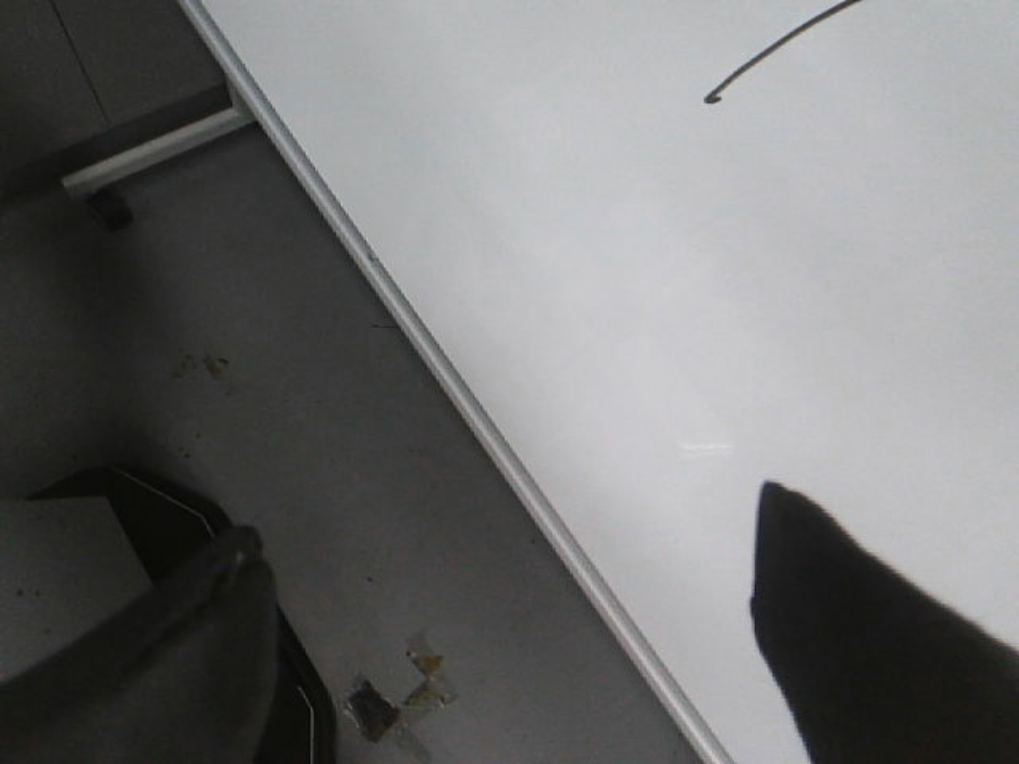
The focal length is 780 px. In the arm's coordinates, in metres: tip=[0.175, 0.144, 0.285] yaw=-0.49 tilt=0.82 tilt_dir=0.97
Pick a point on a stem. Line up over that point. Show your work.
Stem: at (765, 54)
Spot straight below the gripper: (436, 730)
Gap right in the image ≈ 0.127 m
Gap up in the image ≈ 0.242 m
Image right, in the arm's axes = (cos(yaw), sin(yaw)) = (cos(-0.49), sin(-0.49)) = (0.882, -0.471)
Image up, in the arm's axes = (-sin(yaw), cos(yaw)) = (0.471, 0.882)
Move = gap right · image right + gap up · image up = 0.127 · (0.882, -0.471) + 0.242 · (0.471, 0.882) = (0.226, 0.154) m
Target = tip + move = (0.175, 0.144) + (0.226, 0.154) = (0.401, 0.298) m
Length of the move = √(0.226² + 0.154²) = 0.273 m
Lined up already (within 0.02 m)? 0.273 ≥ 0.02, so no
